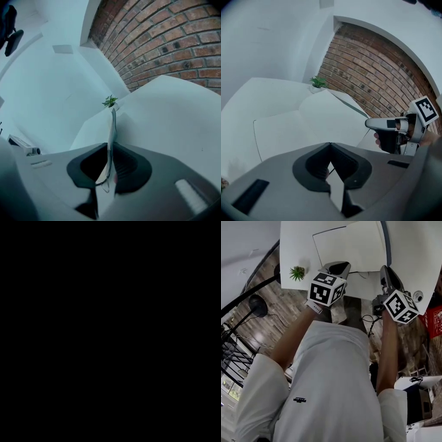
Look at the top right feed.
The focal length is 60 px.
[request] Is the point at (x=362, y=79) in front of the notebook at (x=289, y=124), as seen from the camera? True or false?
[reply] false
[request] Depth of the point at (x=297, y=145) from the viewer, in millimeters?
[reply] The camera is 133 mm from the point at (x=297, y=145).
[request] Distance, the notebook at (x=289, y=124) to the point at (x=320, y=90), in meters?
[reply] Straight line: 0.261 m.
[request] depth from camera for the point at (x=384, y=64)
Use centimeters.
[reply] Roughly 42.1 cm from the viewpoint.
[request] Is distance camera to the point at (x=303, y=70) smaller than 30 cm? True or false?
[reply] false
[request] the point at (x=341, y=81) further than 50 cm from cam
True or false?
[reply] true
